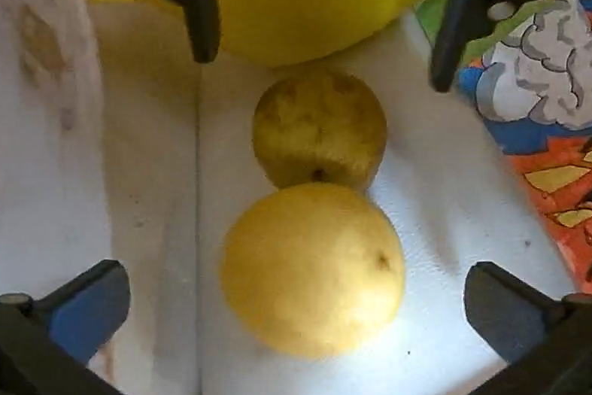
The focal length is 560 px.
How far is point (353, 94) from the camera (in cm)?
19.8
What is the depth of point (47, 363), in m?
0.071
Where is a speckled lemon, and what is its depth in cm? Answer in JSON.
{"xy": [313, 269], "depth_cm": 14.8}
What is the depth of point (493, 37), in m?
0.213
